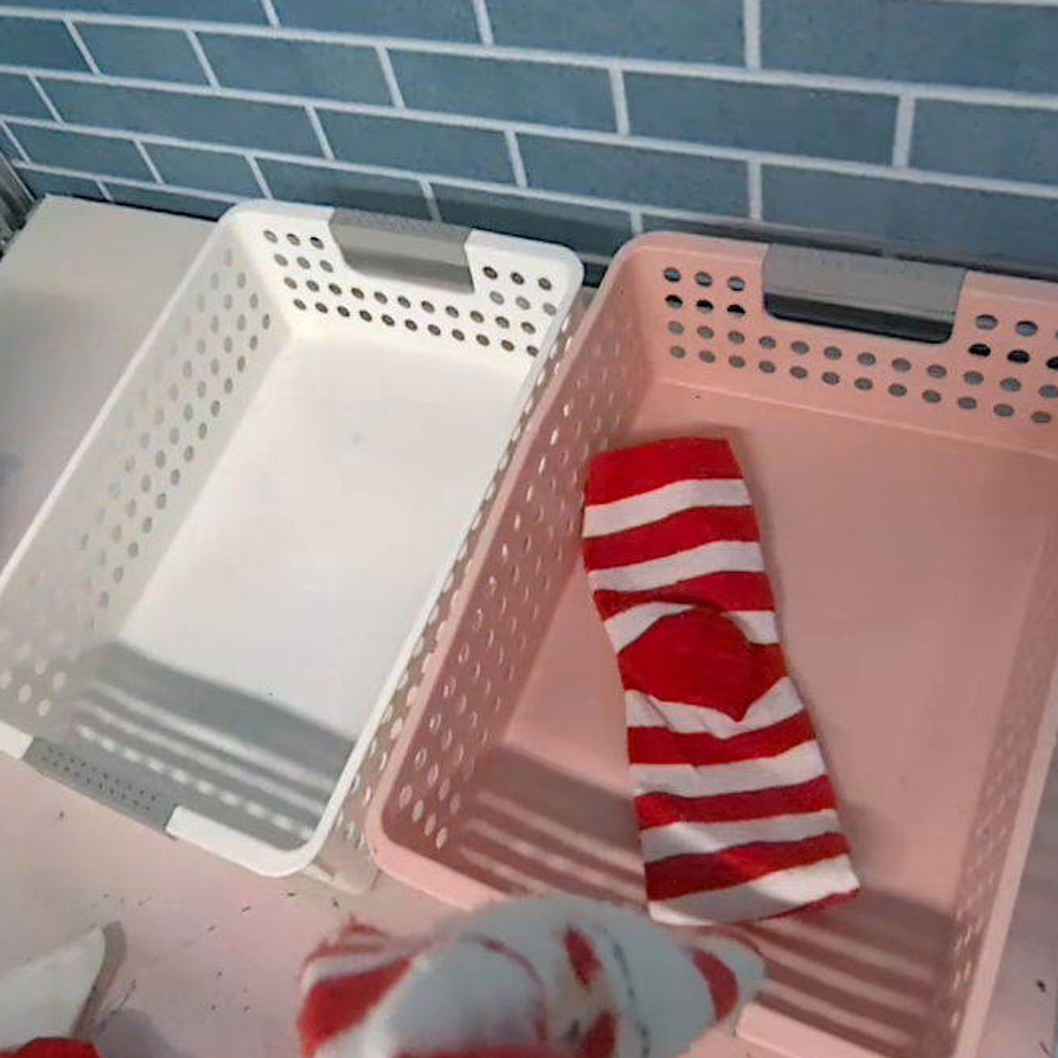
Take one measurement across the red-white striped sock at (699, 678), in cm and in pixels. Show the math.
Real size: about 20.4 cm
Edges: (641, 445), (759, 919)
Size in pixels = sqrt((759 - 641)^2 + (919 - 445)^2) = 488 px
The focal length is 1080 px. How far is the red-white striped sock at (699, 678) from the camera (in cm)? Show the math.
Distance = focal length * real size / size in pixels = 1080 * 20.4 / 488 = 45.1 cm
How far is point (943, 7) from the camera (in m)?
0.407
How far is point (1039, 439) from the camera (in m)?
0.487
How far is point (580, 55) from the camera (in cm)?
49.5
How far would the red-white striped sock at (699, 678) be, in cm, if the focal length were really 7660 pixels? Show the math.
Distance = focal length * real size / size in pixels = 7660 * 20.4 / 488 = 320.2 cm
